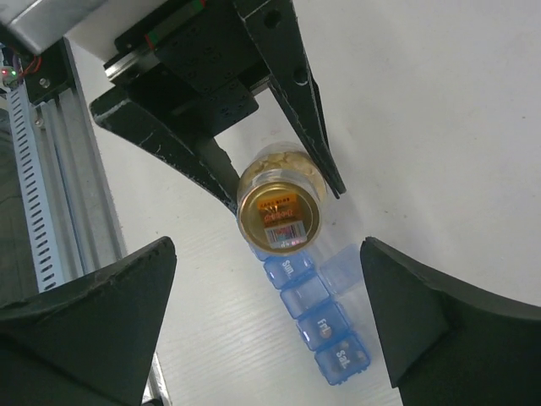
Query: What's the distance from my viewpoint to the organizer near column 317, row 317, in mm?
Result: Close to 272 millimeters.
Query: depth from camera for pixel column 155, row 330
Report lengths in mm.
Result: Roughly 124 millimeters from the viewpoint.
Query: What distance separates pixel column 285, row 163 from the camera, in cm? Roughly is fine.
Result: Roughly 18 centimeters.
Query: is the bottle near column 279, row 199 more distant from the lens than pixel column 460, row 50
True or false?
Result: False
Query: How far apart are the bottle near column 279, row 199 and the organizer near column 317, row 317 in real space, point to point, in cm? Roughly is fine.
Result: Close to 16 centimeters.
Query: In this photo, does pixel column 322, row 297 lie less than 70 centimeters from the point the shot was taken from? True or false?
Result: True
